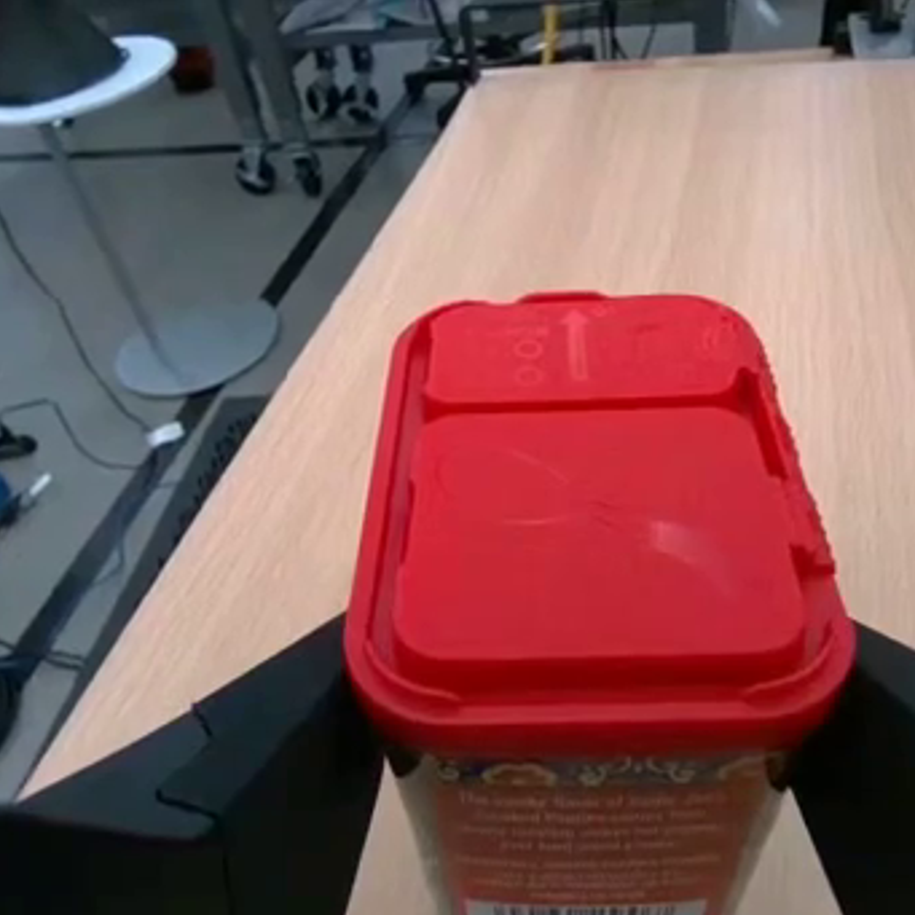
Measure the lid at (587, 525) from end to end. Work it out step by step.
Real span ≈ 4.6 cm
Edge pixels: (366, 525), (819, 525)
Span in the image = 819 − 366 = 453 px
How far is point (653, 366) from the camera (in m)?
0.102
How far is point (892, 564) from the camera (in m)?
0.181
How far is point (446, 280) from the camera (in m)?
0.284
